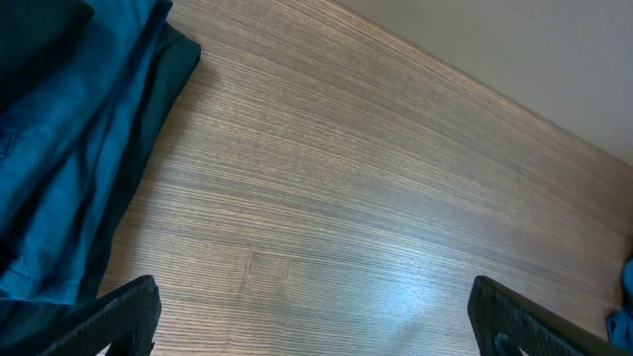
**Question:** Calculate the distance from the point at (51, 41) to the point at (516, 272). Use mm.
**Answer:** Roughly 530 mm.

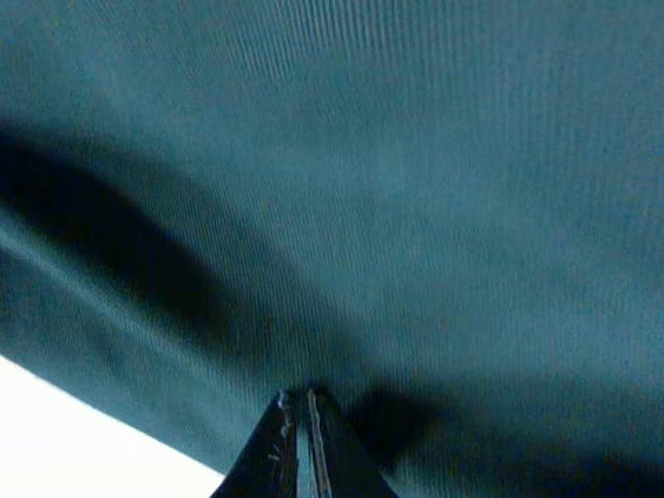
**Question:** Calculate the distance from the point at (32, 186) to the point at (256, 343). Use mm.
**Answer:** Roughly 73 mm.

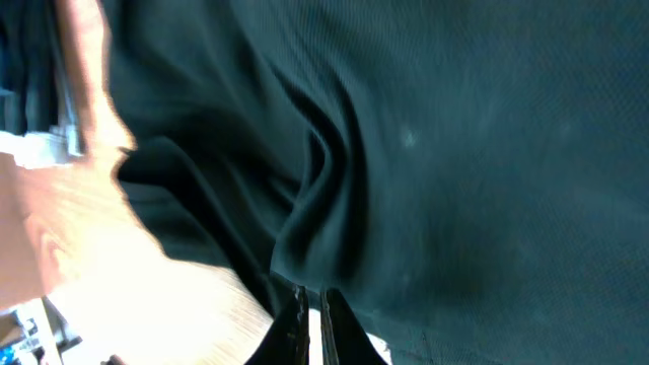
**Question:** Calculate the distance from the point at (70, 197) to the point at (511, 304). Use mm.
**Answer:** Roughly 520 mm.

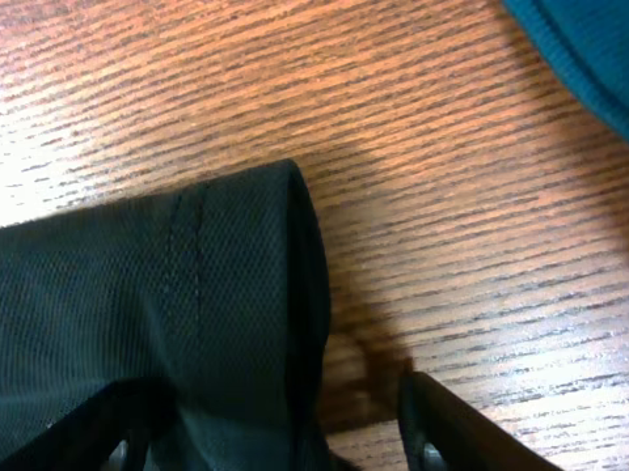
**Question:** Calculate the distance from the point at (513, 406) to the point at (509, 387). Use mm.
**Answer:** Roughly 5 mm.

